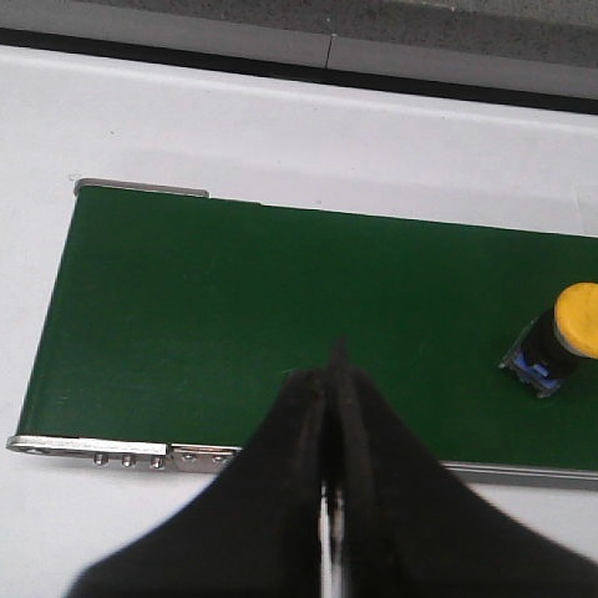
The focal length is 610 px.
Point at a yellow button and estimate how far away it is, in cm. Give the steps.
Position in the image: (593, 318)
Opposite edges: (594, 283), (594, 358)
Apparent size = 358 − 283 = 75 px
Real size ≈ 3.7 cm
Distance from the camera = focal length × real size ÷ apparent size = 610 × 3.7 ÷ 75 = 30.1 cm
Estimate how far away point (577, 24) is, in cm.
44.6
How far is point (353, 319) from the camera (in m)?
0.358
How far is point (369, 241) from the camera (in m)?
0.381
